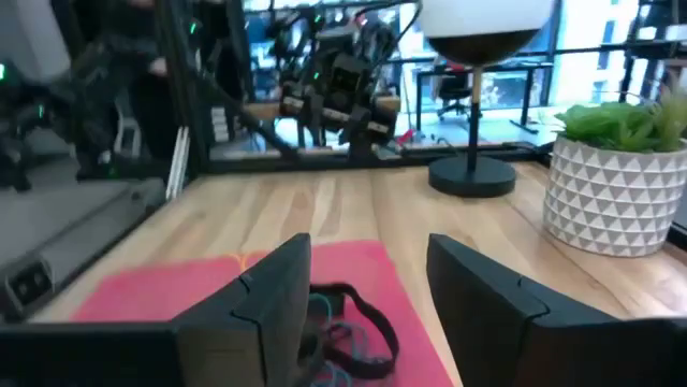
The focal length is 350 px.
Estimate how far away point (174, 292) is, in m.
0.319
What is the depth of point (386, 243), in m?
0.460
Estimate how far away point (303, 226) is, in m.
0.519
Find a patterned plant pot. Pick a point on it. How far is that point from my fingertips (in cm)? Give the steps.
Where the fingertips would meet: at (375, 252), depth: about 10.9 cm
Patterned plant pot: at (614, 189), depth: about 37.3 cm
Forward = object depth - fingertip depth = 37.3 - 10.9 = 26.4 cm
Right of the fingertips: about 28.5 cm
Down from the fingertips: about -2.2 cm
Distance = sqrt(forward^2 + right^2 + down^2) = sqrt(26.4^2 + 28.5^2 + (-2.2)^2) = 38.9 cm
